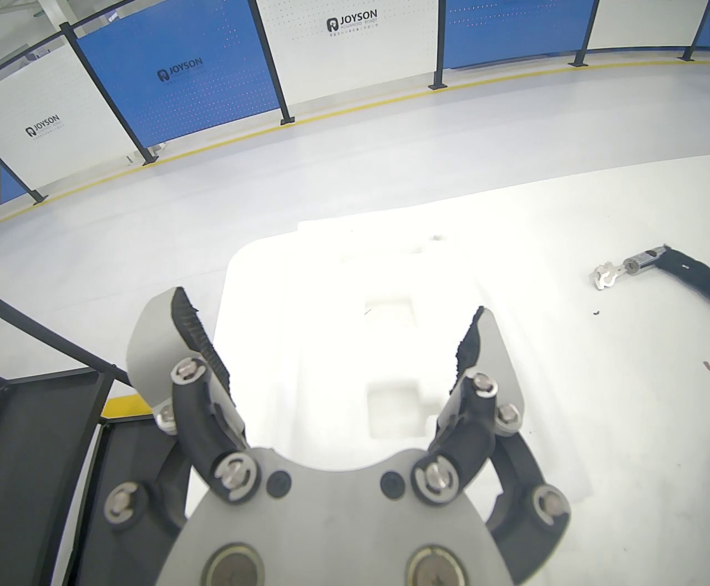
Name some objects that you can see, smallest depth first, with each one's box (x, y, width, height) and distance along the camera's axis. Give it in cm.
white foam tray: [215, 208, 376, 294]; 23.4 cm
white partition panel: [257, 0, 181, 104]; 206.5 cm
blue partition panel: [444, 0, 149, 68]; 207.7 cm
blue partition panel: [79, 0, 199, 146]; 211.0 cm

